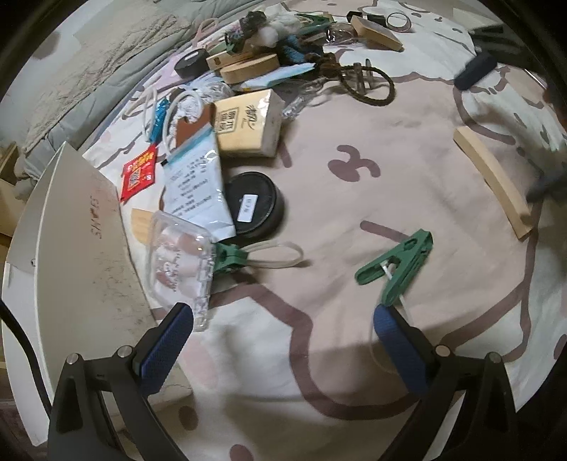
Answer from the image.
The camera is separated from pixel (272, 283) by 0.136 m.
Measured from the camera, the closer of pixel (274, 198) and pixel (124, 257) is pixel (274, 198).
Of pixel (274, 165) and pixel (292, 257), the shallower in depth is pixel (292, 257).
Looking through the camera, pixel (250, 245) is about 0.141 m away.
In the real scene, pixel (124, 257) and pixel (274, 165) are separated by 0.164 m, point to point.
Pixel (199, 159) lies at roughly 0.150 m from the camera.
